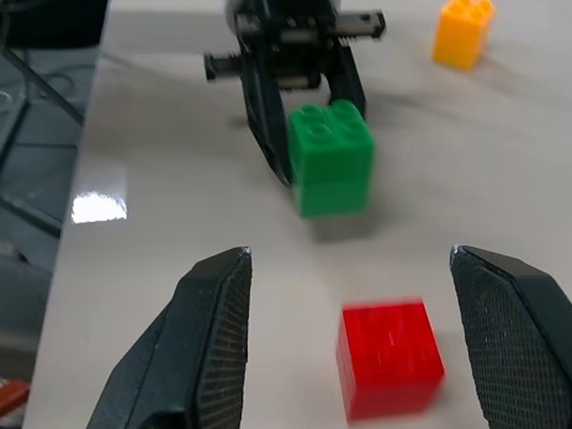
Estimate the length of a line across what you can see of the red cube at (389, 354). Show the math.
True span ≈ 4.1 cm
Opposite edges: (382, 303), (398, 415)
Apparent span = √((398 - 382)² + (415 - 303)²) = 113 px
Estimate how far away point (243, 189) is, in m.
0.254
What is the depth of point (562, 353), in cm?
6.5
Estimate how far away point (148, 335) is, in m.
0.071
